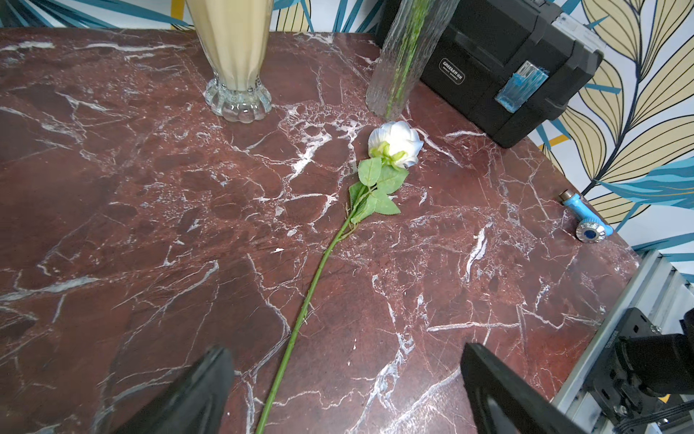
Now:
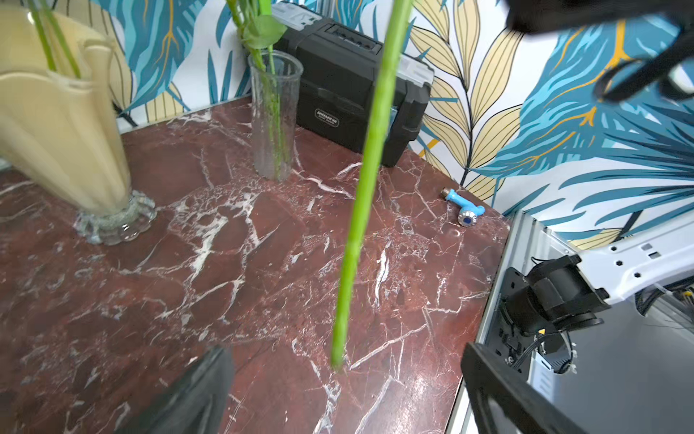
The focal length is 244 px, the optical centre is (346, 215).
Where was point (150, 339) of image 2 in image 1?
[246, 215]
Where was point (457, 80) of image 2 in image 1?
[632, 64]
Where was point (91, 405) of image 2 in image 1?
[189, 249]
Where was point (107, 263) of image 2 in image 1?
[223, 135]
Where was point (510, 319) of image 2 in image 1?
[630, 364]
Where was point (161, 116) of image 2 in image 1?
[288, 27]
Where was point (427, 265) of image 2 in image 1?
[529, 264]
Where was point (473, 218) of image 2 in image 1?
[599, 234]
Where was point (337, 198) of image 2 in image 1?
[441, 158]
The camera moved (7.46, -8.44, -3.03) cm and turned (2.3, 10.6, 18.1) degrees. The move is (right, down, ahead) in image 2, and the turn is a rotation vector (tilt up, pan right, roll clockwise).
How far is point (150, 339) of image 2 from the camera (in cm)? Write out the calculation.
In image 1: (246, 215)
Lens distortion: small, but non-square pixels can throw off triangulation
Depth ≈ 29.7 cm
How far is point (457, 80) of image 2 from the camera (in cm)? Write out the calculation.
In image 1: (632, 64)
Lens distortion: small, but non-square pixels can throw off triangulation
Depth ≈ 60.1 cm
